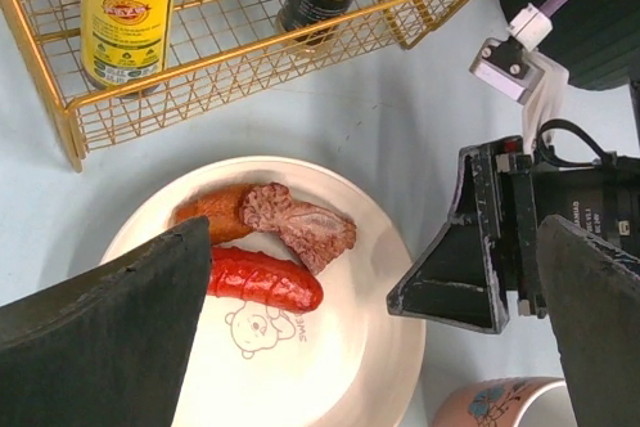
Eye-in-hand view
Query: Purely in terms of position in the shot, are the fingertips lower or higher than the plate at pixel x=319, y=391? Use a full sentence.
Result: The fingertips are higher in the shot.
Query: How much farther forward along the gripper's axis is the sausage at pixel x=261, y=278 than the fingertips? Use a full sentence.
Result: To be level with the sausage at pixel x=261, y=278, the gripper must still advance 0.074 meters.
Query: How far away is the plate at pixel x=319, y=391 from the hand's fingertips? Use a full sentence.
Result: Measured at the fingertips, my distance to the plate at pixel x=319, y=391 is 0.235 meters.
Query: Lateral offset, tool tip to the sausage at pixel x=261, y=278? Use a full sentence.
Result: Taken left-right from the claw, the sausage at pixel x=261, y=278 is located 0.067 meters left.
